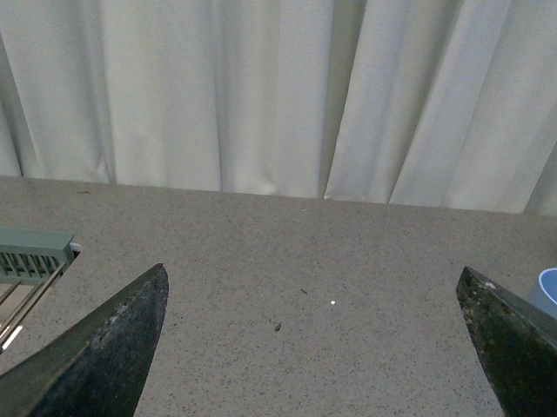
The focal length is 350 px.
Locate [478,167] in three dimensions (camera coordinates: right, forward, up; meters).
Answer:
(0.366, 0.629, 0.085)

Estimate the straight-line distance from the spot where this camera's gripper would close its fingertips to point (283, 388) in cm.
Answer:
29.7

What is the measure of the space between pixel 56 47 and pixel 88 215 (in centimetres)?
27.3

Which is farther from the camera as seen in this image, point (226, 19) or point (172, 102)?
point (172, 102)

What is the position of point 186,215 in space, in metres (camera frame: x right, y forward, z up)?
(-0.158, 0.601, -0.004)

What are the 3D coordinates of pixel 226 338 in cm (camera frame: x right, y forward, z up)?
(-5.9, 39.8, -14.4)

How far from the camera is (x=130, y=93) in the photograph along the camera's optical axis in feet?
1.917

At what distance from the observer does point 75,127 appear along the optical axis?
0.625 m

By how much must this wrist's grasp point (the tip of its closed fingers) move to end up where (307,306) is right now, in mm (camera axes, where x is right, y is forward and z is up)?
(29, 344, -98)

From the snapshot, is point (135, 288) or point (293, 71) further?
point (293, 71)

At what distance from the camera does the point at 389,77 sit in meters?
0.552

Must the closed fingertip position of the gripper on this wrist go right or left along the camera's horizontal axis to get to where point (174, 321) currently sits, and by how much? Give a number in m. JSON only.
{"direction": "left", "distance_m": 0.132}

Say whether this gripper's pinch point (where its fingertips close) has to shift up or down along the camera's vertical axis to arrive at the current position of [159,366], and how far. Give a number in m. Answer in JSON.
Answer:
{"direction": "down", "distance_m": 0.140}

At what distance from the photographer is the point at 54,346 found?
0.067 m

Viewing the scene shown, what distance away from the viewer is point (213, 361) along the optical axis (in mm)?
372

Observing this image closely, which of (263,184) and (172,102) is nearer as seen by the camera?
(172,102)

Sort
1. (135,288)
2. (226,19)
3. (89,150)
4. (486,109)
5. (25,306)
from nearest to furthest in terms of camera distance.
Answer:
(135,288) → (25,306) → (226,19) → (486,109) → (89,150)

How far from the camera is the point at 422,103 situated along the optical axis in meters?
0.586

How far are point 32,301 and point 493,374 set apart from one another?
53.9 centimetres

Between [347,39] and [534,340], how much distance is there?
0.563 meters

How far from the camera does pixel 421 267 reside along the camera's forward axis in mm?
523

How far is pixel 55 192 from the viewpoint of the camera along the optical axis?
2.113 feet

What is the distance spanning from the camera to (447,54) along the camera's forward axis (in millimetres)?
520

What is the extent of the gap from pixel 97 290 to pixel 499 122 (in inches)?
26.40

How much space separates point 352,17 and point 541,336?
563 mm

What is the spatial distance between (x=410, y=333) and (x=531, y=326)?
38.4 cm

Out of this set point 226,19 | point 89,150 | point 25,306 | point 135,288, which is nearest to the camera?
point 135,288
